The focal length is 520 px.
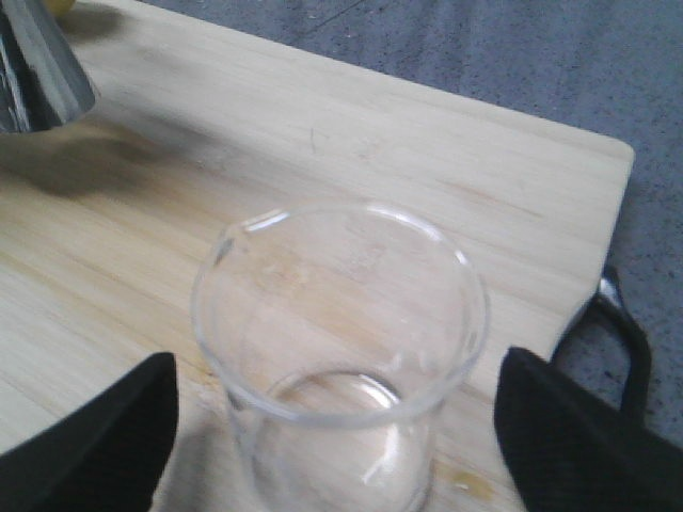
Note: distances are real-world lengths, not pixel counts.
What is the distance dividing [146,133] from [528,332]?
0.173 metres

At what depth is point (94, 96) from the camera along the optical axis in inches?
7.33

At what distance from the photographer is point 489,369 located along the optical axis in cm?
14.4

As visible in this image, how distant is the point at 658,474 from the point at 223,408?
0.096 m

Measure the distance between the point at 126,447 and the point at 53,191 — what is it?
0.140m

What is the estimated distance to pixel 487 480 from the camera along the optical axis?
12.1 cm

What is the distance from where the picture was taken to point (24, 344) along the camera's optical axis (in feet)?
0.476

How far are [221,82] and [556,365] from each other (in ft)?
0.653

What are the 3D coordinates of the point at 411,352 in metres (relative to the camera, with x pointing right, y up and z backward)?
(0.018, -0.030, -0.145)

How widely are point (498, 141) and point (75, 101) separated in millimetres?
168

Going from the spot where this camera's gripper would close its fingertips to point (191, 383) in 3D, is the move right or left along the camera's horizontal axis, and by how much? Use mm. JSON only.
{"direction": "left", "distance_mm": 41}

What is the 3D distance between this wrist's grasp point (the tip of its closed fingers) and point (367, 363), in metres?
0.025

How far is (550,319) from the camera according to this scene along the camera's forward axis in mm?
158

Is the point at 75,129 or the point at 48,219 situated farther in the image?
the point at 75,129

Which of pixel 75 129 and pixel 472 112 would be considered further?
pixel 472 112

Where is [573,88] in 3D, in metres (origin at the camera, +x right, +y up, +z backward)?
(0.135, 0.093, -0.311)

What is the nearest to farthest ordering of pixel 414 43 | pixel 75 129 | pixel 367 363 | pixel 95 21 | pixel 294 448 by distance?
1. pixel 294 448
2. pixel 367 363
3. pixel 75 129
4. pixel 95 21
5. pixel 414 43

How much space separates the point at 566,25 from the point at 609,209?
0.805ft

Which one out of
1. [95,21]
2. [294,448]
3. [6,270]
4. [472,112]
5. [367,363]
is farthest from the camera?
[95,21]

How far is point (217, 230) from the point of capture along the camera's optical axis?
0.599 ft

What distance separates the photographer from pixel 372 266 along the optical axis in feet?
0.564

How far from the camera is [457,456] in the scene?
0.125 m

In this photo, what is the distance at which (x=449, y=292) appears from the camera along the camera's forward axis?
0.164 metres

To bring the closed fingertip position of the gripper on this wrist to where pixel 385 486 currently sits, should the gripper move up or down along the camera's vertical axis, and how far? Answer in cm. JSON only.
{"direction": "down", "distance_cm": 2.2}

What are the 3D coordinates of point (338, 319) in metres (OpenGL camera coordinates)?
(-0.002, -0.022, -0.153)

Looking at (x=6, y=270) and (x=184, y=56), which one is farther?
(x=184, y=56)

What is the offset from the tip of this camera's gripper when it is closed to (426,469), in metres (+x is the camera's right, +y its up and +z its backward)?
(0.018, -0.020, -0.005)
